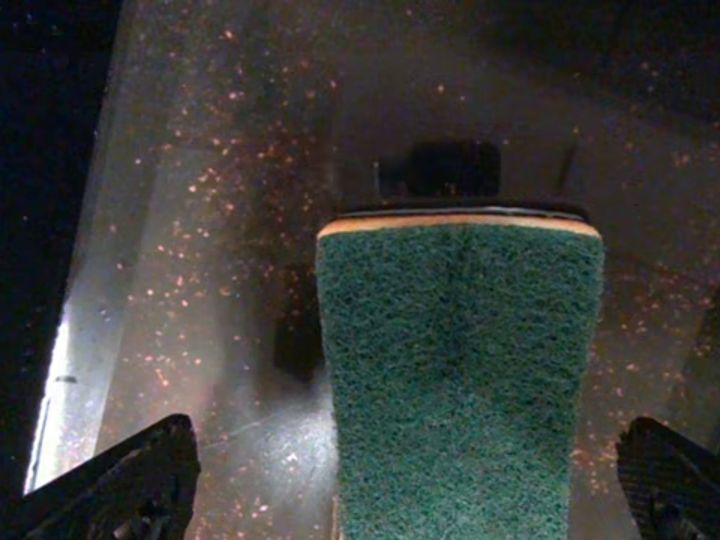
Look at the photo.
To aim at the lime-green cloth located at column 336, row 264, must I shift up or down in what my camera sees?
Can't see any lime-green cloth
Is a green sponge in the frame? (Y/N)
Y
